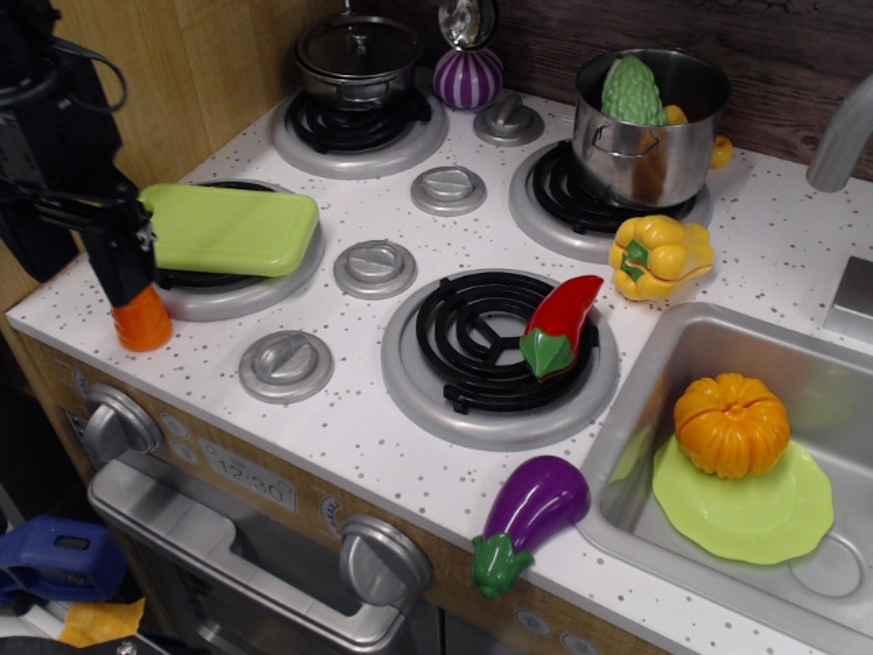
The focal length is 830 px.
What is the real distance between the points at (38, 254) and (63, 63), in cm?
10.6
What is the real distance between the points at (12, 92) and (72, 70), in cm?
3.2
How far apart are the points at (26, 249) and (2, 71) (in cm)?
10.3
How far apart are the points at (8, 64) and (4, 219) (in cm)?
8.8
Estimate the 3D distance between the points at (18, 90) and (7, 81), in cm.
0.8
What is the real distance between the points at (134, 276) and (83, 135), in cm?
6.7
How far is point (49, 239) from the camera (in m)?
0.413
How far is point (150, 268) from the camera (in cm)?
39.9
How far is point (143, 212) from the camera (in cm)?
37.4
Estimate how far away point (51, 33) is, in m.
0.338
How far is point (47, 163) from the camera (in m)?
0.350
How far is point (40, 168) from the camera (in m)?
0.350
